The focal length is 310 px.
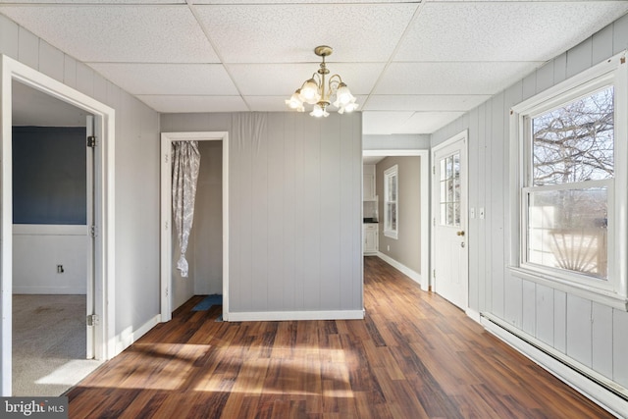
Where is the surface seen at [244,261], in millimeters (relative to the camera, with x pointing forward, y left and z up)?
(3365, 759, -571)

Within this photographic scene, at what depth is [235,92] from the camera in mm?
2822

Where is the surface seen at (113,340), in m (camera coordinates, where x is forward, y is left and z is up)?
(2.54, 1.67, -1.09)

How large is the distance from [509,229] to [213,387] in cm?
275

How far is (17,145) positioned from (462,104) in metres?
5.90

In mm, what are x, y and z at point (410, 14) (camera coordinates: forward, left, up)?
(1717, -541, 1093)

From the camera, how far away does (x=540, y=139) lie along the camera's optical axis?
2539mm

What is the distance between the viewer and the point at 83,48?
6.72 feet

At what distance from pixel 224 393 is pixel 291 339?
3.08 ft

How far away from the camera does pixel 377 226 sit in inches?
309

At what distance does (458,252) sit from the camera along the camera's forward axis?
12.5 ft

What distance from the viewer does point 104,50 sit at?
2.07 meters

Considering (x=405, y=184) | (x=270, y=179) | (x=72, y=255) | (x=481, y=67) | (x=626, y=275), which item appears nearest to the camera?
(x=626, y=275)

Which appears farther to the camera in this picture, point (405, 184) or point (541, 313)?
point (405, 184)

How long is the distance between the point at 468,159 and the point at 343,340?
2437 mm

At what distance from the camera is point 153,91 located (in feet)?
9.11

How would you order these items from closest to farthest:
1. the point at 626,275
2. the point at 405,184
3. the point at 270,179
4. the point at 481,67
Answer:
the point at 626,275
the point at 481,67
the point at 270,179
the point at 405,184

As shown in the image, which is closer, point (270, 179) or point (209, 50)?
point (209, 50)

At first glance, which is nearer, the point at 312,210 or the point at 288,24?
the point at 288,24

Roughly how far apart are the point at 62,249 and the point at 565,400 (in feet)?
18.8

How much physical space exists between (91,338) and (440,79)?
359cm

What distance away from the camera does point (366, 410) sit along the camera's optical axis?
1851mm

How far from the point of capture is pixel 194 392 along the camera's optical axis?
2.05 meters
